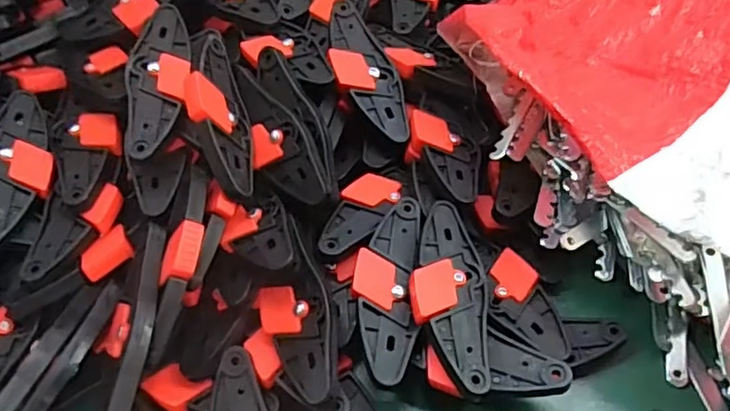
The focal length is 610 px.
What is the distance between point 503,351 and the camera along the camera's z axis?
36.3cm

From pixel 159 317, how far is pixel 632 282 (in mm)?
293

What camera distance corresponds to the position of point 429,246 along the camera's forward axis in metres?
0.385

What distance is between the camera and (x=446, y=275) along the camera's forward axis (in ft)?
1.226

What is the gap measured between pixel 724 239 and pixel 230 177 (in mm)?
278

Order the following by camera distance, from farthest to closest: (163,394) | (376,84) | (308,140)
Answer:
(376,84) > (308,140) > (163,394)

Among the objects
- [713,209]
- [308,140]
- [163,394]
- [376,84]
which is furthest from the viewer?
[376,84]

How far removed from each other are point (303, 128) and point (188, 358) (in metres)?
0.164

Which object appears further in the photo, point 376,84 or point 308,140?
point 376,84

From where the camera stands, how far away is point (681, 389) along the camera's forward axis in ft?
1.248

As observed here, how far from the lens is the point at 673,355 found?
1.282 ft

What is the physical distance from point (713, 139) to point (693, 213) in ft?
0.175

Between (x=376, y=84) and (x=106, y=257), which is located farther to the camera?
(x=376, y=84)

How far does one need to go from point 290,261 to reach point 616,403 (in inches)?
8.82

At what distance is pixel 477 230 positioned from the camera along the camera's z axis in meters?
0.451

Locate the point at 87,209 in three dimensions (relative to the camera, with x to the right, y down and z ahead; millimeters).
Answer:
(-180, 3, 394)

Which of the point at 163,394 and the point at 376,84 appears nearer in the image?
the point at 163,394

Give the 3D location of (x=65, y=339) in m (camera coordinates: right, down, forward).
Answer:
(-0.171, 0.076, 0.344)

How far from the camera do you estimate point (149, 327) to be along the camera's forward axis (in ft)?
1.102

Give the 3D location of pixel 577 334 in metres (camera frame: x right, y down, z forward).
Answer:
(0.137, 0.084, 0.394)

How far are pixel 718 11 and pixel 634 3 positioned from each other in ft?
0.204

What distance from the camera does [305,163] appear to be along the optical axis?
0.402 m

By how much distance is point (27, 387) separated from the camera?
32.4 cm
